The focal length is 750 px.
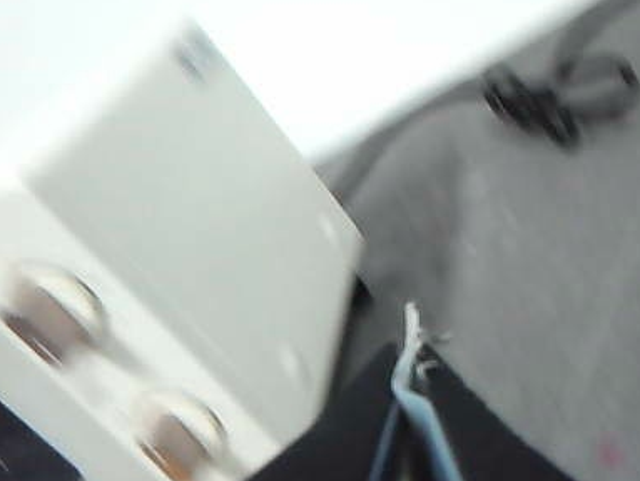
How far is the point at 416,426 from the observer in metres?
0.107

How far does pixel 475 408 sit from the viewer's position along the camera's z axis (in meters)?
0.101

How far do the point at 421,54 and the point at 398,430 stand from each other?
26.70 inches

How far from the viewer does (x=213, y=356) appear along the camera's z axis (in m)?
0.333

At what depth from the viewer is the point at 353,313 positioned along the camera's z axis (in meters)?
0.502

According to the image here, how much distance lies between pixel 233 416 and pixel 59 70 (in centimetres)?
61.8

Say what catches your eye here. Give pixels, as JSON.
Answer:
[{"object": "black cord", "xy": [563, 92]}]

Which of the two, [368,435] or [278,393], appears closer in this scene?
[368,435]

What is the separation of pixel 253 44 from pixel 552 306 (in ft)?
1.652

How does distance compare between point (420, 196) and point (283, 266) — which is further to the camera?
point (420, 196)

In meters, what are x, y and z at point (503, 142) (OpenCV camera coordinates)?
(0.140, -0.075, 0.564)

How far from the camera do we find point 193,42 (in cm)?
42.7

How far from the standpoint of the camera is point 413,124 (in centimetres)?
72.1

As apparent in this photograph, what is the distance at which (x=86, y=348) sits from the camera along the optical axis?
1.060ft

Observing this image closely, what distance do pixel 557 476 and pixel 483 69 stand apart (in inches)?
26.75

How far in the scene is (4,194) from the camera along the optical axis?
11.71 inches

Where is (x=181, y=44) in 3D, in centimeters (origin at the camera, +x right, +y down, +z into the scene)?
(-7.4, -10.6, 41.7)

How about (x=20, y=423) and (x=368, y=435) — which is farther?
(x=20, y=423)
